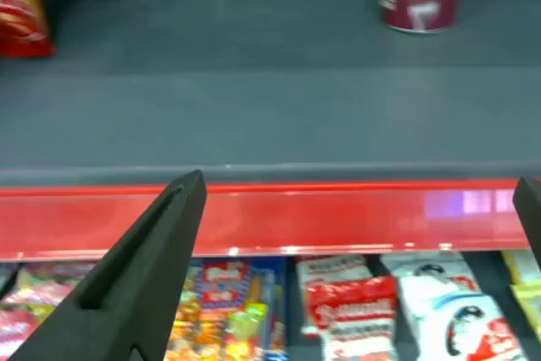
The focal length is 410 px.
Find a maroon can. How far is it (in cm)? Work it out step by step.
Pixel: (423, 1)
Edge pixels: (379, 4), (458, 4)
Size in pixels = 458 - 379 = 79 px
Real size ≈ 6.2 cm
Distance from the camera = focal length × real size / size in pixels = 410 × 6.2 / 79 = 32.2 cm
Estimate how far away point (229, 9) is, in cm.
36.0
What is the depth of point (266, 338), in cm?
51.3
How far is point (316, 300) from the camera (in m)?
0.543
